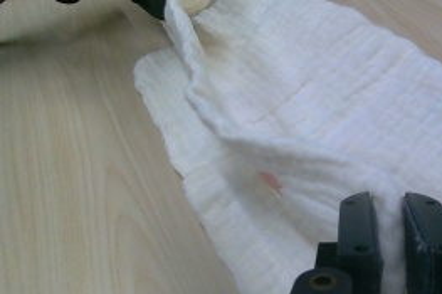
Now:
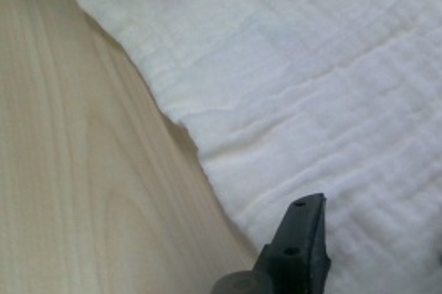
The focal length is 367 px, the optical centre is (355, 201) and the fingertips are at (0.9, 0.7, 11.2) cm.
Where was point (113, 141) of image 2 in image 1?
[122, 183]
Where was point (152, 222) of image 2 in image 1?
[145, 232]
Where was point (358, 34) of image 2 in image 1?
[281, 90]
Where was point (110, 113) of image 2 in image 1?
[120, 165]
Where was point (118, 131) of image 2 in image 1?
[126, 176]
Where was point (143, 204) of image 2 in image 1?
[140, 221]
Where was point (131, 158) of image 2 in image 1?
[134, 192]
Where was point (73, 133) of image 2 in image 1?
[97, 182]
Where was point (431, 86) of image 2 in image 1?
[325, 115]
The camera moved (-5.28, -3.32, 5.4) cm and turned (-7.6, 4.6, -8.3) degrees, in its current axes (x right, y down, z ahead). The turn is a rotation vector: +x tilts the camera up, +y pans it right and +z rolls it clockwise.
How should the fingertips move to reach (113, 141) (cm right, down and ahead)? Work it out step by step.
In image 1: (122, 183)
Lens distortion: small
Without the rotation = (122, 183) rotated by (7.6, -4.6, 8.3) degrees = (82, 93)
Shift in y = 93 − 141 = -48 px
Pixels from centre = 93 − 201 = -108 px
Depth = (focal length × move down − pixels from centre × move ahead) ÷ shift = (367 × (-3.32) − (-108) × 5.4) ÷ (-48) = (-1218.44 − (-583.2)) ÷ (-48) = -635.24 ÷ (-48) = 13.2 cm
Right of the camera = (x − centre x) × depth ÷ focal length = (113 − 355) × 13.2 ÷ 367 = -8.7 cm
Down from the camera = (y − centre y) × depth ÷ focal length = (141 − 201) × 13.2 ÷ 367 = -2.2 cm
Offset = (right, down, depth) − fingertips = (-8.7, -2.2, 13.2) − (0.9, 0.7, 11.2) = (-9.6, -2.9, 2.0) cm
Between the fingers? no
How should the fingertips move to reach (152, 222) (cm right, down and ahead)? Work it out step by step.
In image 1: (145, 232)
Lens distortion: small
Without the rotation = (145, 232) rotated by (7.6, -4.6, 8.3) degrees = (104, 149)
Shift in y = 149 − 222 = -73 px
Pixels from centre = 149 − 201 = -52 px
Depth = (focal length × move down − pixels from centre × move ahead) ÷ shift = (367 × (-3.32) − (-52) × 5.4) ÷ (-73) = (-1218.44 − (-280.8)) ÷ (-73) = -937.64 ÷ (-73) = 12.8 cm
Right of the camera = (x − centre x) × depth ÷ focal length = (152 − 355) × 12.8 ÷ 367 = -7.1 cm
Down from the camera = (y − centre y) × depth ÷ focal length = (222 − 201) × 12.8 ÷ 367 = 0.7 cm
Offset = (right, down, depth) − fingertips = (-7.1, 0.7, 12.8) − (0.9, 0.7, 11.2) = (-8.0, 0.0, 1.6) cm
Between the fingers? no
